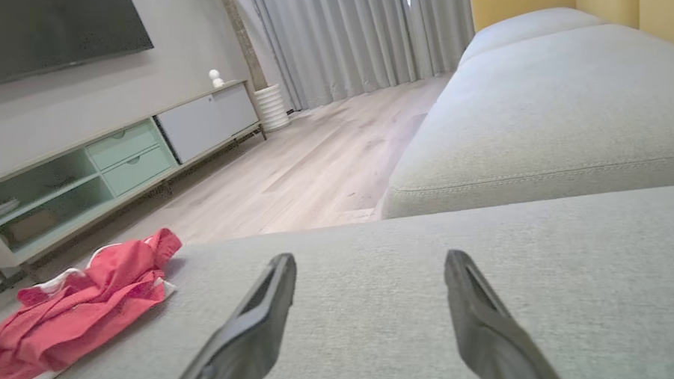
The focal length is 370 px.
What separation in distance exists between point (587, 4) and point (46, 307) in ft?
7.519

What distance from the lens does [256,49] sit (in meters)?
3.794

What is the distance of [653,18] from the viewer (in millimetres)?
1004

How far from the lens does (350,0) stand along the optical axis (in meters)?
3.497

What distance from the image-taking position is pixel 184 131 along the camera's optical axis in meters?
2.440

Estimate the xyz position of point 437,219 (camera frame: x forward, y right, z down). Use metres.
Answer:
(0.340, 0.094, 0.028)

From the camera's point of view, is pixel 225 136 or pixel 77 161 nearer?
pixel 77 161

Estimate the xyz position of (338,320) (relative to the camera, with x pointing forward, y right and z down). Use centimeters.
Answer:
(23.6, 0.1, 8.7)

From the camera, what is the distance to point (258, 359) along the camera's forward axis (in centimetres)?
7.7

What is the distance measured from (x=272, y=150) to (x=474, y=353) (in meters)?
2.695

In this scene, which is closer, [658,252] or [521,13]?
[658,252]

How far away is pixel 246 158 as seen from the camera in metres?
2.734

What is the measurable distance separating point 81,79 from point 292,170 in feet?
4.511

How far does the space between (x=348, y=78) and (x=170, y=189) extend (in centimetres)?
206.6

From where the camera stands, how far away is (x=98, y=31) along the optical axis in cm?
234.9

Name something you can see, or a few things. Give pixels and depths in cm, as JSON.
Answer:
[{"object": "garment", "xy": [81, 303], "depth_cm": 32.6}, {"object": "low cabinet", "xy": [96, 176], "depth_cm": 195.7}]

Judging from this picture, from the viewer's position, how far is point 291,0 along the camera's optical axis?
3.700 metres

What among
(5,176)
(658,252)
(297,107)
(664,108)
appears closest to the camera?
(658,252)
